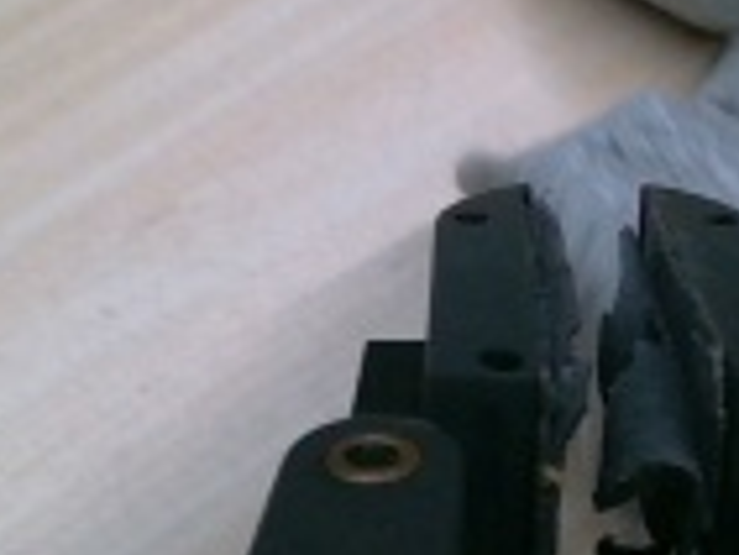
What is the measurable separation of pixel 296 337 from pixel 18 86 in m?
0.062

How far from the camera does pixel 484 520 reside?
0.076m

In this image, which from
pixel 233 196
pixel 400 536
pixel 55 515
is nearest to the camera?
pixel 400 536

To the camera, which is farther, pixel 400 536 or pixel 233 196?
pixel 233 196

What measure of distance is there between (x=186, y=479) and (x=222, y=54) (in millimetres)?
72

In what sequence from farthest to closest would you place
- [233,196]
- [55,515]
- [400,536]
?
1. [233,196]
2. [55,515]
3. [400,536]

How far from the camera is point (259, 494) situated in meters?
0.152

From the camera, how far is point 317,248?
170mm

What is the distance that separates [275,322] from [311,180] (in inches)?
0.96

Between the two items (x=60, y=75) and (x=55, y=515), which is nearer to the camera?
(x=55, y=515)

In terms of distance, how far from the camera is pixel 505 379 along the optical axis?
0.074 metres

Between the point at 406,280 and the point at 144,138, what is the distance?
0.047m

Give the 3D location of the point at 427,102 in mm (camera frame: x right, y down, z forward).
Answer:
(10, -29, 184)

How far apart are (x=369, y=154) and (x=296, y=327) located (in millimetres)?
32

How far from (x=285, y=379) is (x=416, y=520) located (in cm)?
9.6

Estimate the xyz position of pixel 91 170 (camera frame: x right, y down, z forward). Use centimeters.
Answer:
(-4.1, -1.6, 17.6)

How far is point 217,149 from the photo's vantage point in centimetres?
17.8

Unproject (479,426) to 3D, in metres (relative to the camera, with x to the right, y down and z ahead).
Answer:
(0.007, 0.010, 0.075)

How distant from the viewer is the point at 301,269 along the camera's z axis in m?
0.168

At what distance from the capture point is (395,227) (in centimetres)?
17.2

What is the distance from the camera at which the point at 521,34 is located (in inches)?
7.53

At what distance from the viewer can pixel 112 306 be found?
165mm
